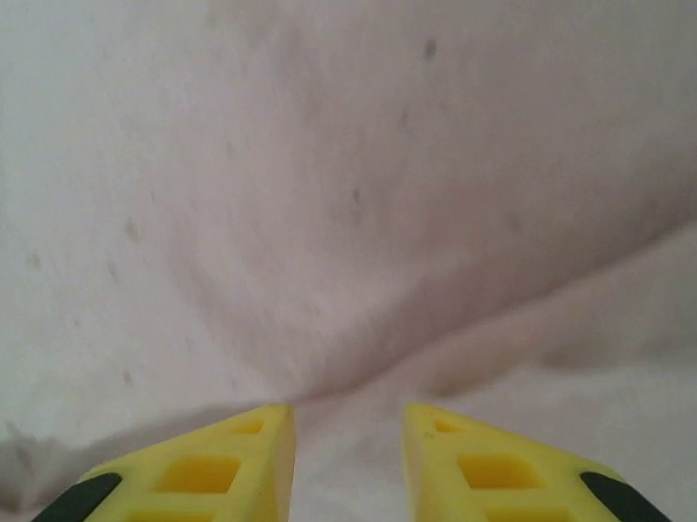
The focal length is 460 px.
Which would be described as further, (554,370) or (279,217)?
(279,217)

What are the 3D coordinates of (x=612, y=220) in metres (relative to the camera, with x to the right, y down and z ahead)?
(0.062, -0.009, 0.106)

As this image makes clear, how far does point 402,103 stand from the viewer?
0.122 m

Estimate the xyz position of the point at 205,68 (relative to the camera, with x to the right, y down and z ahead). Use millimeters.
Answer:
(-46, -62, 146)

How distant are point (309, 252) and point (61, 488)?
0.170 m

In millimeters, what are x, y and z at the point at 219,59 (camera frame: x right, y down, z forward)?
(-41, -64, 143)

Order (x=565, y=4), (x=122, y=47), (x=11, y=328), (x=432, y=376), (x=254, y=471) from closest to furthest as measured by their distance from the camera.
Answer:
(x=254, y=471)
(x=565, y=4)
(x=432, y=376)
(x=122, y=47)
(x=11, y=328)

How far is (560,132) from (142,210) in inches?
5.43

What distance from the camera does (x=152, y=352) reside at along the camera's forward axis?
17.1cm

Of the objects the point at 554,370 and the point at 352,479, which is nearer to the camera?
the point at 554,370

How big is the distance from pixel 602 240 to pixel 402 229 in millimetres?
49

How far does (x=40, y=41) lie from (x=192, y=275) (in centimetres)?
11.4

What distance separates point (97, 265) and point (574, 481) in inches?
6.90

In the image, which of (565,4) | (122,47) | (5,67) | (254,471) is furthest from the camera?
(5,67)

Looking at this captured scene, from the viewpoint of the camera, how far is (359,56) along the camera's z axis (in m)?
0.125

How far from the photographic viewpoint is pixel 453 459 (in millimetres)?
68

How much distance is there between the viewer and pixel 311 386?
14.5 cm

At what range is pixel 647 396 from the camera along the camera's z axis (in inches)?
4.27

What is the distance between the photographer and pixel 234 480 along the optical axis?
63mm

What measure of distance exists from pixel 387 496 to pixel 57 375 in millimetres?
150

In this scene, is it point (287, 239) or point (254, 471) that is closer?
point (254, 471)

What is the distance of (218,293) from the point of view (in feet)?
0.509

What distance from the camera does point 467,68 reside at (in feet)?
0.376
